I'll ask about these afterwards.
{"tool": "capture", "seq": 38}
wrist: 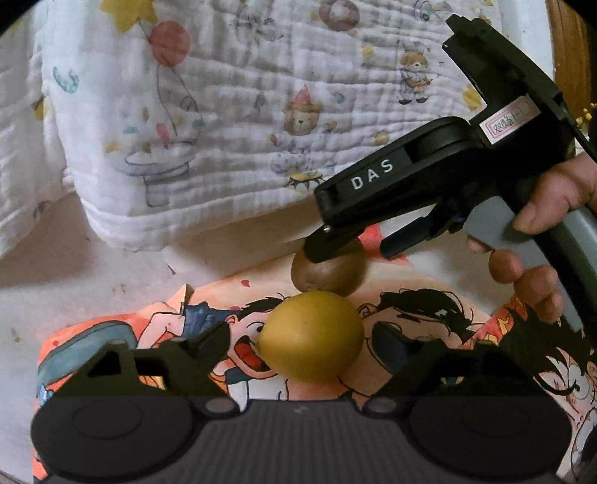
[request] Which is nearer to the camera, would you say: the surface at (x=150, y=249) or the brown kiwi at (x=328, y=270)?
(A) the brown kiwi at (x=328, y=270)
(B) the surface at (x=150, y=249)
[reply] B
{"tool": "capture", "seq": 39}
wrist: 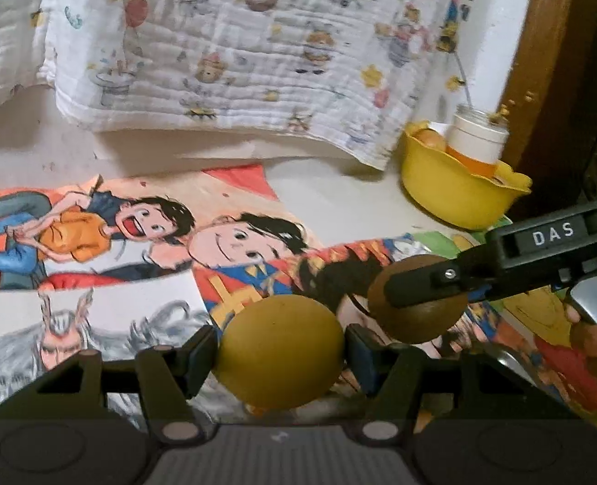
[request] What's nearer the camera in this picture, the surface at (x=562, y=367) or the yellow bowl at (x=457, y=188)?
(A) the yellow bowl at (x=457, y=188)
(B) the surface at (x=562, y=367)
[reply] B
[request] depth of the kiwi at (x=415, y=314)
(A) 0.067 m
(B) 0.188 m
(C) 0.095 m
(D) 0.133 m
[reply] B
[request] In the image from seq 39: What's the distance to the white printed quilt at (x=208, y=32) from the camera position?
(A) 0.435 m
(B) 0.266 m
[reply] B
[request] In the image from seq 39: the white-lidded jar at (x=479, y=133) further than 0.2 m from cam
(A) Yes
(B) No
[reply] A
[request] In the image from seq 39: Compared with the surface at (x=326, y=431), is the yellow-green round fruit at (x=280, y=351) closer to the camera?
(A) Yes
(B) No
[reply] B
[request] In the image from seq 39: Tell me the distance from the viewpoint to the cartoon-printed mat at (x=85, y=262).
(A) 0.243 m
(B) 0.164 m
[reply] A
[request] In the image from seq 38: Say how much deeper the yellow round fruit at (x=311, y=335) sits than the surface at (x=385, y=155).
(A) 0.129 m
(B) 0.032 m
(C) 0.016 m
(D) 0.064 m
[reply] B
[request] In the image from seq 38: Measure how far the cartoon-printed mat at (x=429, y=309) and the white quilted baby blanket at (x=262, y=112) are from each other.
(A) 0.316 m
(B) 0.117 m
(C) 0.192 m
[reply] C
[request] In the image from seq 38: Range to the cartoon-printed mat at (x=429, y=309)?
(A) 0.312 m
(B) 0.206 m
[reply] B
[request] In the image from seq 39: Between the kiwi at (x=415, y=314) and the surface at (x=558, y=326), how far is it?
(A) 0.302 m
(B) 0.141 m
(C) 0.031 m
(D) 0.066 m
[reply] A
